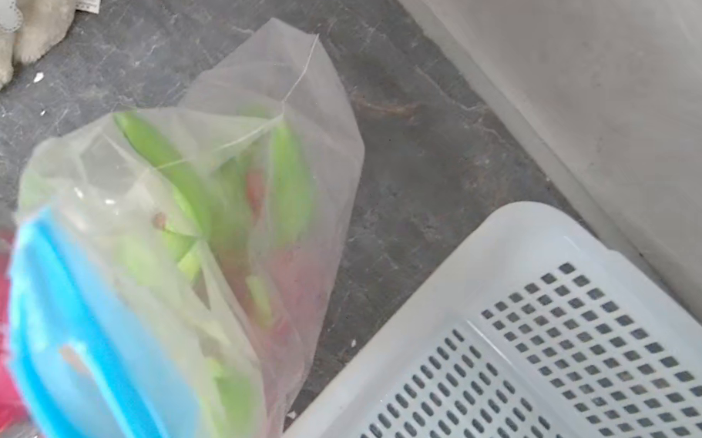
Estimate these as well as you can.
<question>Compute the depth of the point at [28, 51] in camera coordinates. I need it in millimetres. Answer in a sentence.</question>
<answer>The camera is separated from the point at [28, 51] by 387 millimetres.</answer>
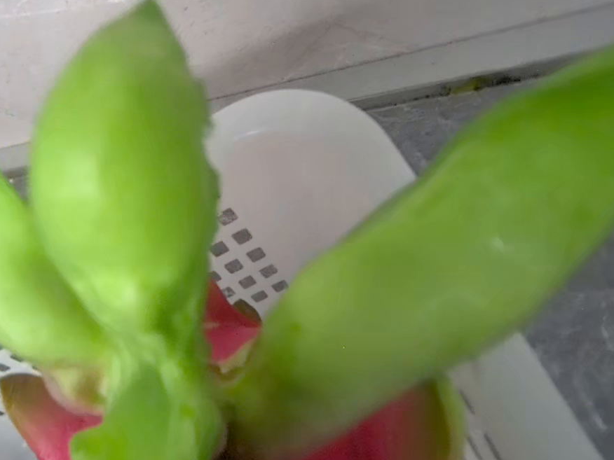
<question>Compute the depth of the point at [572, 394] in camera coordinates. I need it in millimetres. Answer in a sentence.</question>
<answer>The camera is separated from the point at [572, 394] by 203 millimetres.</answer>
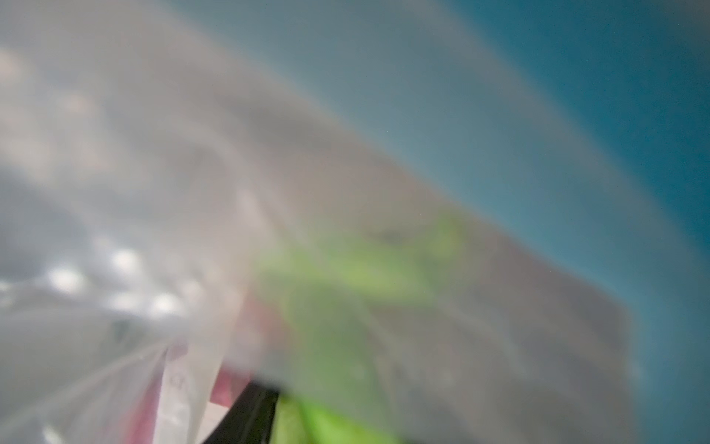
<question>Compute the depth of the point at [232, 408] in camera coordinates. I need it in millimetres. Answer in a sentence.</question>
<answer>The camera is separated from the point at [232, 408] by 62 millimetres.</answer>
